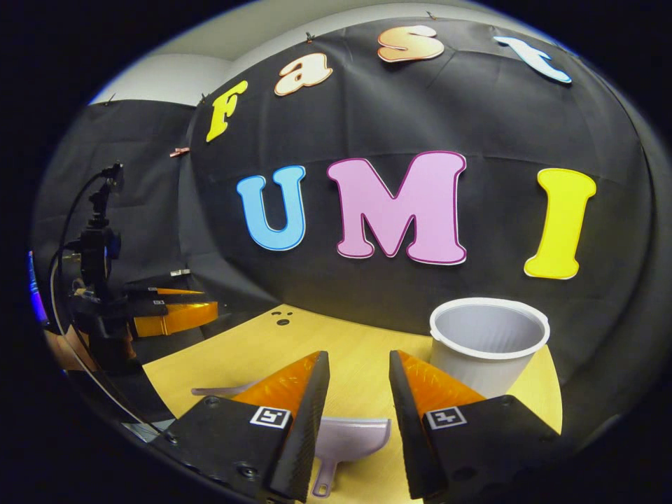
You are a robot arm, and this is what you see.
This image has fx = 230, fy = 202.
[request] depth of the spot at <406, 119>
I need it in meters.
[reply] Close to 0.425 m.
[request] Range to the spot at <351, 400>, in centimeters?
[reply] About 40.7 cm from the camera.
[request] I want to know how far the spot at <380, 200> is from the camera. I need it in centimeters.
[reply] Around 54.5 cm.
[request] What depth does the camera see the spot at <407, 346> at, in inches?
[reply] That's 23.9 in.
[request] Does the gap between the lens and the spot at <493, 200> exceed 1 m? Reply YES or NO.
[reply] NO.
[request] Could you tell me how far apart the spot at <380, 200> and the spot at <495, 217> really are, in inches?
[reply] About 11.3 in, straight-line.
